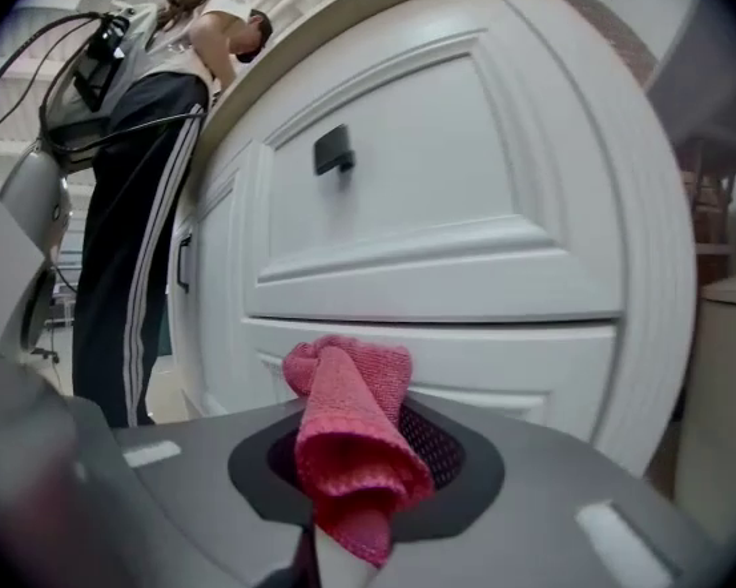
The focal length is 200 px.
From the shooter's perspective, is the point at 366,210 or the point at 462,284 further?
the point at 366,210

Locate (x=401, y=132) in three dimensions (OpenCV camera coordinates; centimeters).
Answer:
(2.0, -10.4, 10.7)

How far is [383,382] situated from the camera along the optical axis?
0.086 metres

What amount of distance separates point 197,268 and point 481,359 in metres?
0.452

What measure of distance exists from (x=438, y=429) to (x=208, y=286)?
365 millimetres

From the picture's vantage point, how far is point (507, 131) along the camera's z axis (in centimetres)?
7.4

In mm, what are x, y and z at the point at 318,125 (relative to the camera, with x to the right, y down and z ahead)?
(-45, -149, 146)

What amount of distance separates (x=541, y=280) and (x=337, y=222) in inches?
4.93

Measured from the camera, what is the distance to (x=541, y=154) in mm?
67

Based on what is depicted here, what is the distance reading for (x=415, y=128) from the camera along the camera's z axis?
0.335ft

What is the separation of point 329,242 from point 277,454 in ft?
0.404

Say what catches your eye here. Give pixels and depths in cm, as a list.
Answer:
- cloth (349,431): 5.1 cm

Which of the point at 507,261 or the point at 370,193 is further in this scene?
the point at 370,193

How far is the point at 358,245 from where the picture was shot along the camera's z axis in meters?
0.125

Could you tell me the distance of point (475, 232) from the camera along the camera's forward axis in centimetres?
8.9

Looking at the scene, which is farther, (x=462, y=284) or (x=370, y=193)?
(x=370, y=193)

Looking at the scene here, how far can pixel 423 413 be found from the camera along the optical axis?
75 mm

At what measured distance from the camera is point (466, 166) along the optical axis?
0.295 ft
